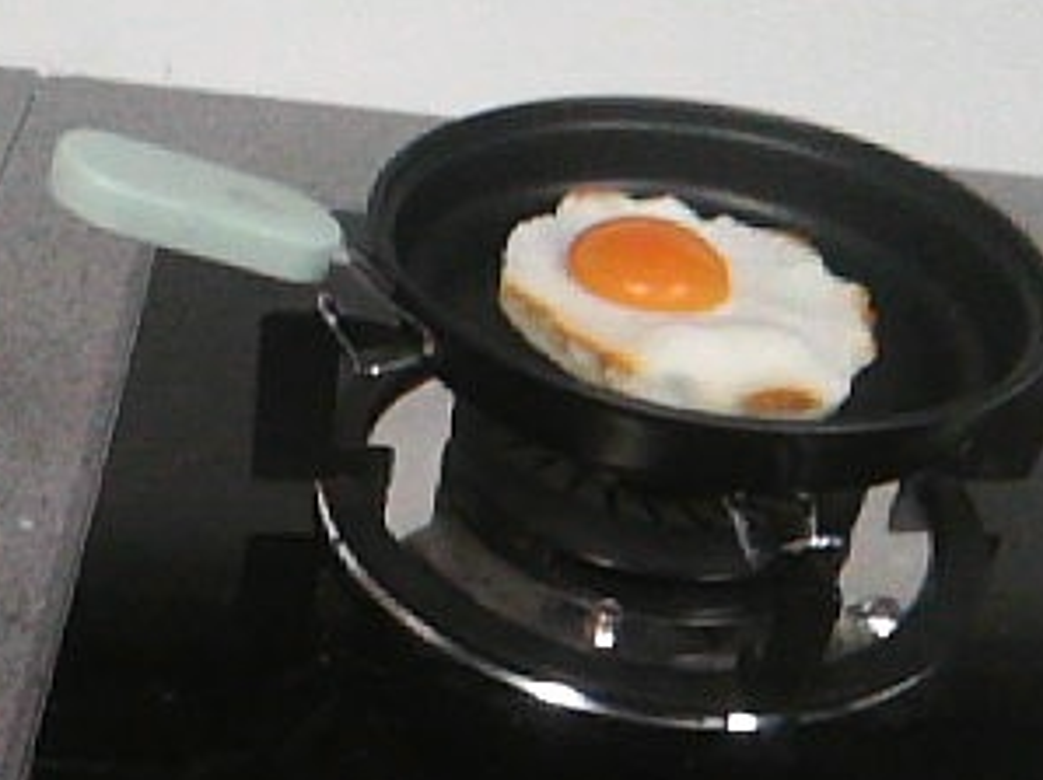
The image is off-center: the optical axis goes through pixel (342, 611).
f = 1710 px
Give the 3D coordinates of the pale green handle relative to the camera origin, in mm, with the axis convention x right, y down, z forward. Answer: (-38, -84, 350)
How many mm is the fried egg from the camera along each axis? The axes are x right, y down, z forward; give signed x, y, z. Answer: (78, -73, 410)
